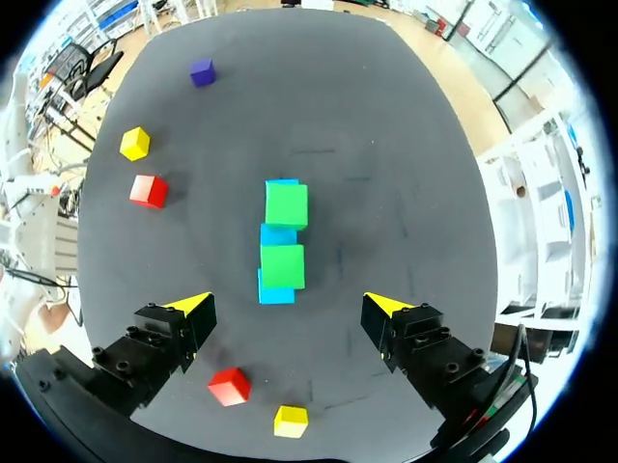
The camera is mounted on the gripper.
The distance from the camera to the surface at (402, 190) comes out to 8.5 inches.
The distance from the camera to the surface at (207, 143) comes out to 8.4 inches.
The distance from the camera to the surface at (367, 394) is 6.7 inches.
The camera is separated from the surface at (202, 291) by 7.2 inches.
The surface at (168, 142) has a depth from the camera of 8.3 inches.
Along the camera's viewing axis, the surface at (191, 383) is 6.3 inches out.
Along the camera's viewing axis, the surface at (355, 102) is 9.3 inches out.
